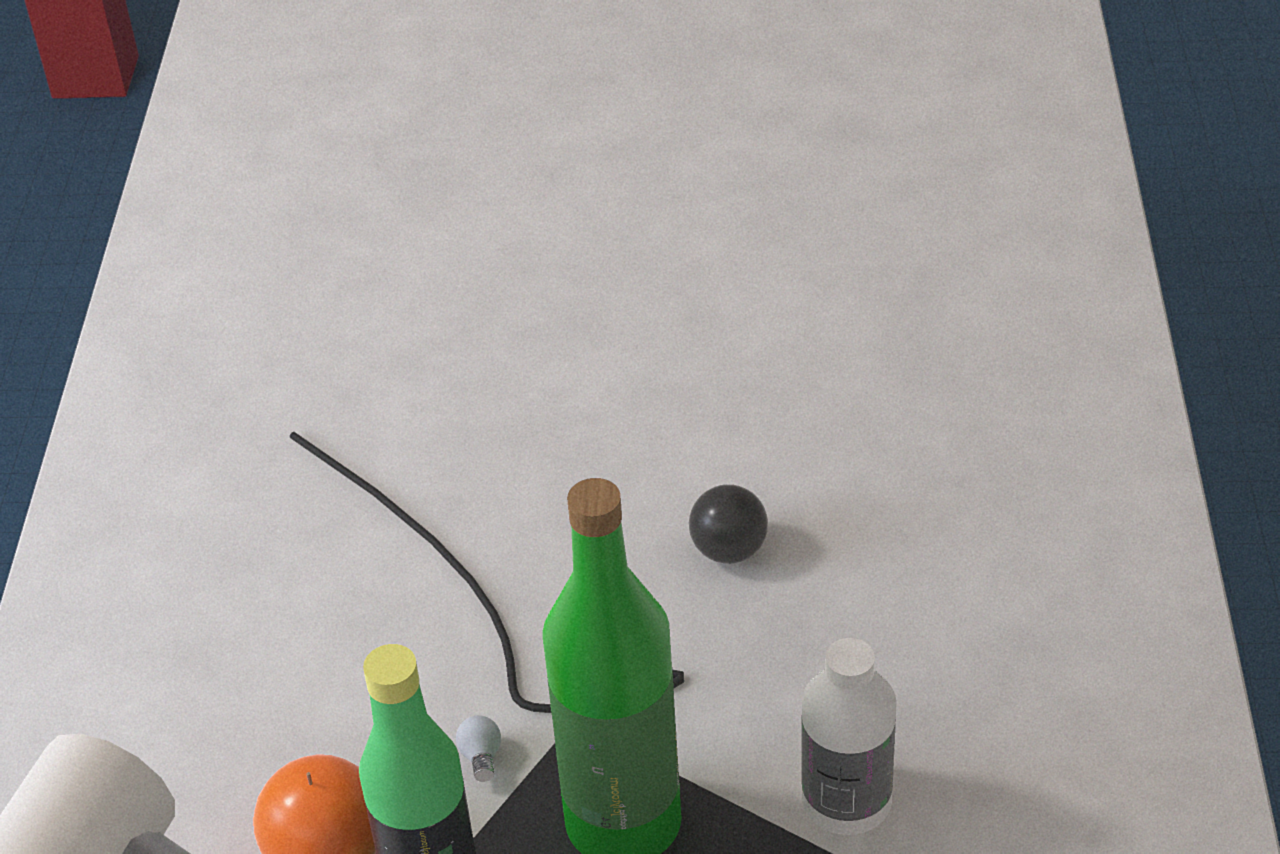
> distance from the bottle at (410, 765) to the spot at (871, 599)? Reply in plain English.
Measured point to point, the bottle at (410, 765) and the spot at (871, 599) are 0.42 meters apart.
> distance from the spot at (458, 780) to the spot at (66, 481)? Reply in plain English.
Measured point to point, the spot at (458, 780) and the spot at (66, 481) are 0.53 meters apart.
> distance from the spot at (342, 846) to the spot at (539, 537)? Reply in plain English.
Measured point to point, the spot at (342, 846) and the spot at (539, 537) are 0.33 meters apart.
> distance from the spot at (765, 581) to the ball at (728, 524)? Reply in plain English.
Measured point to point, the spot at (765, 581) and the ball at (728, 524) are 0.06 meters apart.
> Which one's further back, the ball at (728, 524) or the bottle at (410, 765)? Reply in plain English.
Comparing the ball at (728, 524) with the bottle at (410, 765), the object at greater depth is the ball.
